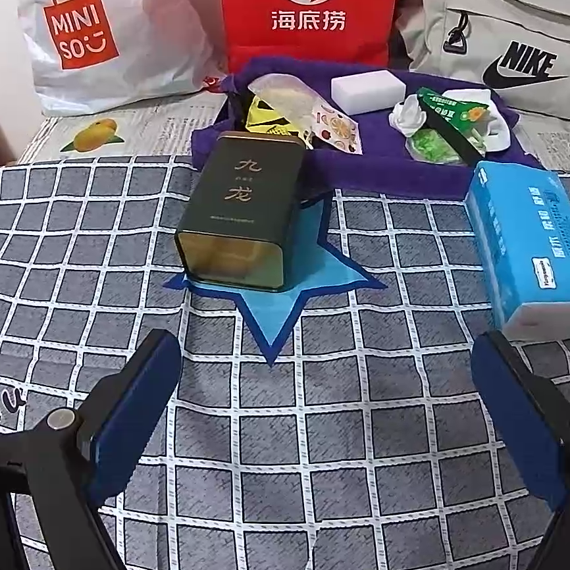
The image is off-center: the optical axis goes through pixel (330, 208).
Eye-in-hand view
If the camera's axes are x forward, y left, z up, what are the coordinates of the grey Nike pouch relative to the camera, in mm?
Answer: (488, -259, 244)
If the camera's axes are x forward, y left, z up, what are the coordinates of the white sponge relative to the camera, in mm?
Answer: (466, -50, 160)
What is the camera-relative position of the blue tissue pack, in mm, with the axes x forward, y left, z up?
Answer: (277, -156, -20)
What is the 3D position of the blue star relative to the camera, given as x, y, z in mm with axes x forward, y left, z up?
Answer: (311, 26, -54)
